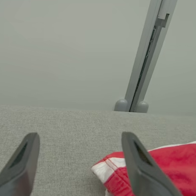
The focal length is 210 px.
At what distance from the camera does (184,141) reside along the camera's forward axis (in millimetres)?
287

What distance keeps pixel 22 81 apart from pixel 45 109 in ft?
1.096

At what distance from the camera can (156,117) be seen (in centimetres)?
36.2

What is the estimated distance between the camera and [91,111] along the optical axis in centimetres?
34.4

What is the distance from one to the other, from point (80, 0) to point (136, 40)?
0.187 m

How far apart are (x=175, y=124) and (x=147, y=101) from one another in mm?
380

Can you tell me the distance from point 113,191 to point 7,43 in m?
0.535

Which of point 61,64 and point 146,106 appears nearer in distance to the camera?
point 61,64

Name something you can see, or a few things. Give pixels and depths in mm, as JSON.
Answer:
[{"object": "grey post", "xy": [148, 42], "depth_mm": 633}]

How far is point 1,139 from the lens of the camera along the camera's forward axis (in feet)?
0.761

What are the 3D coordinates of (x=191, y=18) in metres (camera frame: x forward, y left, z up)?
(0.615, -0.259, 0.218)

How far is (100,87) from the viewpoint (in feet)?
2.194

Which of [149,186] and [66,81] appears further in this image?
[66,81]

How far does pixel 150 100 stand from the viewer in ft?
2.362

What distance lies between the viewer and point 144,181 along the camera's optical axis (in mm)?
76

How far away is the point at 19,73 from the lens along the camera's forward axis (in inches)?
23.95

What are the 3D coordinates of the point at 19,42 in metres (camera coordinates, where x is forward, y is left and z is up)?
(0.572, 0.214, 0.151)

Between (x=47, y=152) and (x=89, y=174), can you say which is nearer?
(x=89, y=174)
